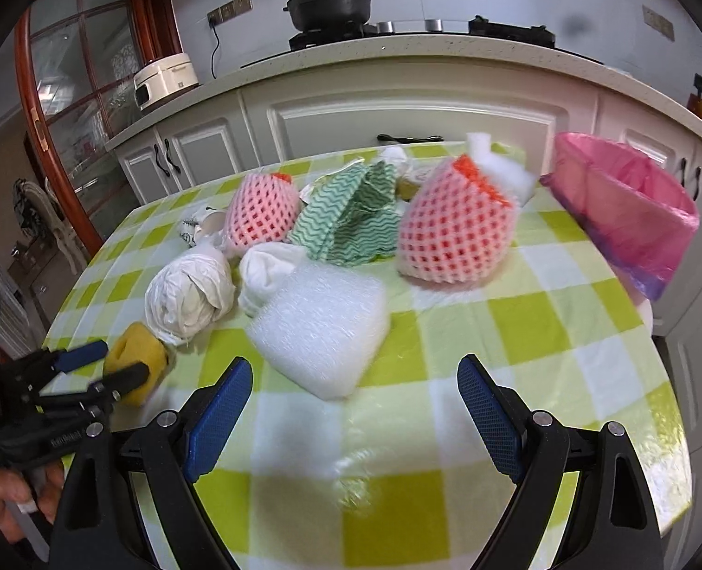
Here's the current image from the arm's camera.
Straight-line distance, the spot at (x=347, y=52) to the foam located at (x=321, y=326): 48.1 cm.
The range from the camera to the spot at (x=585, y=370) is 14.3 cm.
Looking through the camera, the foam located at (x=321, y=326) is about 15.2 cm away.
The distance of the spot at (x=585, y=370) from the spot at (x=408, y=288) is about 15.4 cm.
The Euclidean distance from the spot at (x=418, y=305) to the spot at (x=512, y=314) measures 7.3 cm.
